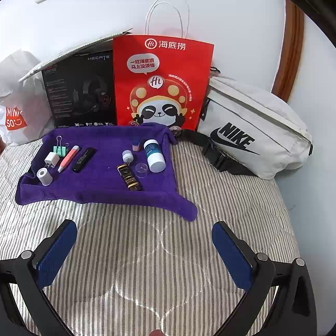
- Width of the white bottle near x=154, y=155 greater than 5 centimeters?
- No
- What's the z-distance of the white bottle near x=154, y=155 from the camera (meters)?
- 0.335 meters, roughly.
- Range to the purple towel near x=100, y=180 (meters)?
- I'd say 0.330 meters.
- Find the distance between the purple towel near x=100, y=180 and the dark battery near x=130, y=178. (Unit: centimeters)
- Best guess: 6.6 centimeters.
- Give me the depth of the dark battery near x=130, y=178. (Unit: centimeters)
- Roughly 32.4 centimeters from the viewpoint.
